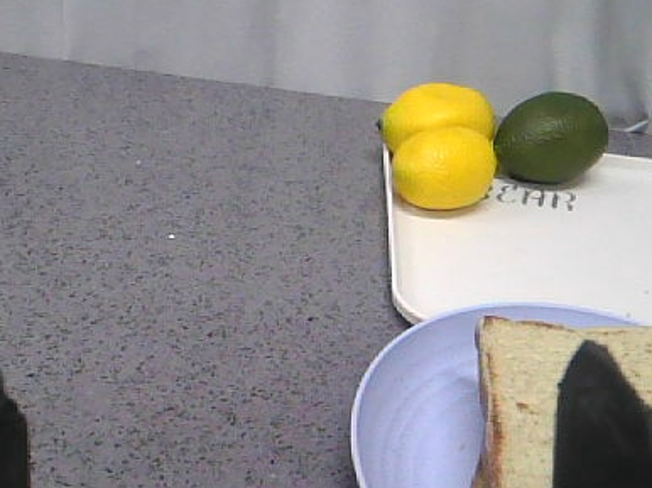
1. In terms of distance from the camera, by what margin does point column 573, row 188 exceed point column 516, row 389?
Approx. 28.3 centimeters.
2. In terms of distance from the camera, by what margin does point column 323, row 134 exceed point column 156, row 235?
Approx. 16.4 centimeters.
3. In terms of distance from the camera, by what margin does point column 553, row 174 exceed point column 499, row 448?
Approx. 28.2 centimeters.
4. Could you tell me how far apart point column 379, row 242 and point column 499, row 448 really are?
Approx. 22.3 centimeters.
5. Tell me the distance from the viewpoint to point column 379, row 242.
Approx. 53.2 centimeters.
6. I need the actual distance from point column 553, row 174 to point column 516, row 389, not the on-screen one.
Approx. 29.6 centimeters.
